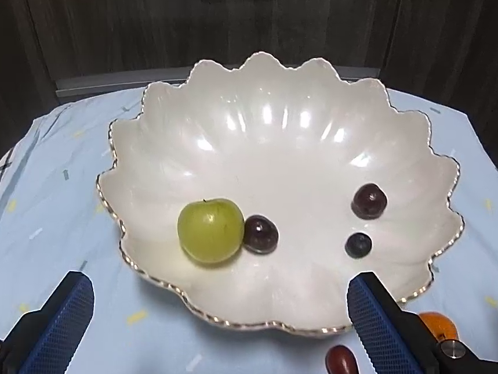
If a wiper moved rightward across the whole photo, which would it pass later, the green fruit located at <210, 229> or the dark cherry located at <370, 200>?
Options: the dark cherry | the green fruit
the dark cherry
Tallying items from right to left across the image, does the green fruit located at <210, 229> get tallied before the dark cherry located at <370, 200>?
Options: yes | no
no
